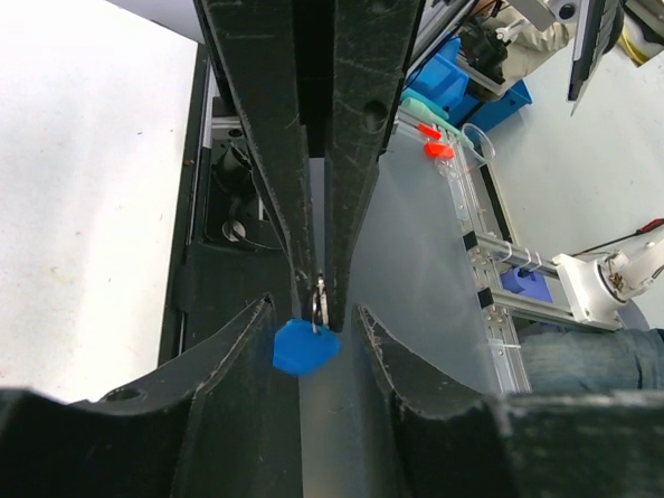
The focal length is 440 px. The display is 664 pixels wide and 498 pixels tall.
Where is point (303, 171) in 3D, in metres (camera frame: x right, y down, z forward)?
(-0.009, -0.024, 0.140)

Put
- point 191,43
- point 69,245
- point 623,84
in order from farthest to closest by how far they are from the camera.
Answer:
point 623,84, point 191,43, point 69,245

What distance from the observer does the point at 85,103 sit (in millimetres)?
514

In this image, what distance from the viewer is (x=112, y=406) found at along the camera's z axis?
0.200 ft

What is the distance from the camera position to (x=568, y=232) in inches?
92.27

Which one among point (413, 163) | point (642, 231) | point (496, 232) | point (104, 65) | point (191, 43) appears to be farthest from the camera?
point (496, 232)

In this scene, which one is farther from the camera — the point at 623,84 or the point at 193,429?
the point at 623,84

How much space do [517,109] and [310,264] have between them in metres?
2.84

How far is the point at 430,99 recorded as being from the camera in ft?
3.45

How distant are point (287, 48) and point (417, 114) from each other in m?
0.90

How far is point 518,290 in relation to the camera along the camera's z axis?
85.3cm

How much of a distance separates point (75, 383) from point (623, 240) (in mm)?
2373

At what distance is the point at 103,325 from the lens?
41.3cm

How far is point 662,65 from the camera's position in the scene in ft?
6.92

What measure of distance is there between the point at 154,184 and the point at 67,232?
11.7 centimetres

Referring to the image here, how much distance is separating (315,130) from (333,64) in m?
0.03

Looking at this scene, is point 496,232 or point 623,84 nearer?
point 623,84

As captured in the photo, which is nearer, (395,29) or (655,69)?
(395,29)

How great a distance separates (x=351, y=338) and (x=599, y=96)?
7.903ft

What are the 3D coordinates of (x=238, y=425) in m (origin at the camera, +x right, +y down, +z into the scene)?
(-0.019, 0.036, 0.089)

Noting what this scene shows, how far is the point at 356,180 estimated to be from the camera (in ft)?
0.46

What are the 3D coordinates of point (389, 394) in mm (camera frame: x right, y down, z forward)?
(10, 24, 73)

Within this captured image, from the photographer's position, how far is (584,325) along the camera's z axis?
89.7cm
